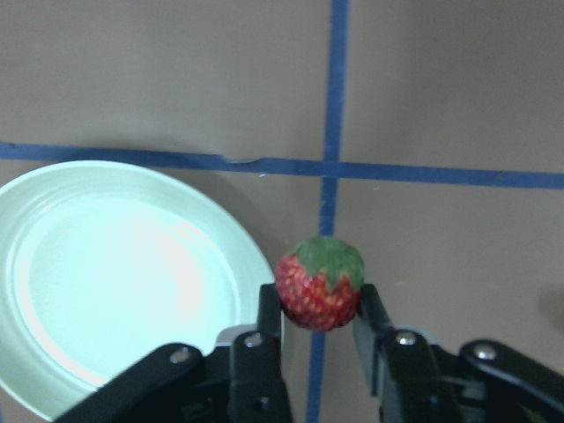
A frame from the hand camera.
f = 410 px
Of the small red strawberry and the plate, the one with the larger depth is the plate.
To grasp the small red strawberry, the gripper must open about 3.1 cm.
